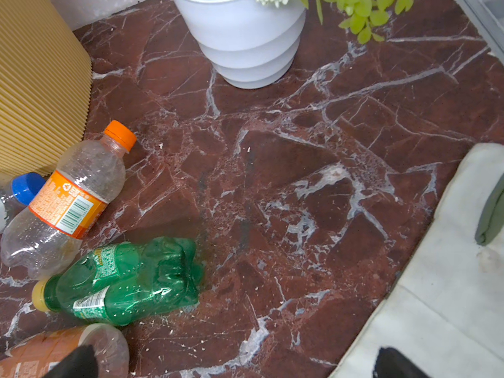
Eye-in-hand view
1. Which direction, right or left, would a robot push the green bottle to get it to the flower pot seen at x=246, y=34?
right
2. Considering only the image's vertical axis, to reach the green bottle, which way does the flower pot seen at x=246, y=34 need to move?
down
